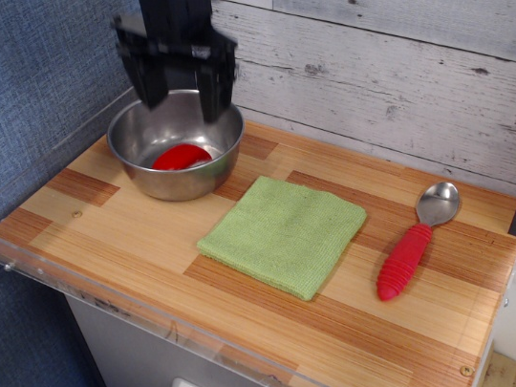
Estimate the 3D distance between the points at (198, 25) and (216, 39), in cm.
2.4
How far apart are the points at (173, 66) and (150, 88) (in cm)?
3.6
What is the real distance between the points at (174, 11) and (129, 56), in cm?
6.1
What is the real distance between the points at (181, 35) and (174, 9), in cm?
2.0
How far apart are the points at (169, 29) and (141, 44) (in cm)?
4.8
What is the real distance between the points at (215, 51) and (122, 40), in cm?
8.5
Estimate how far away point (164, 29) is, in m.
0.395
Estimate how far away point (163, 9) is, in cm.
38.3
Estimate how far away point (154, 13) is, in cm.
38.9
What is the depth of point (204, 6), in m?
0.413
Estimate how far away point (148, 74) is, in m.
0.446
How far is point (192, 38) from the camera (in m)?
0.402
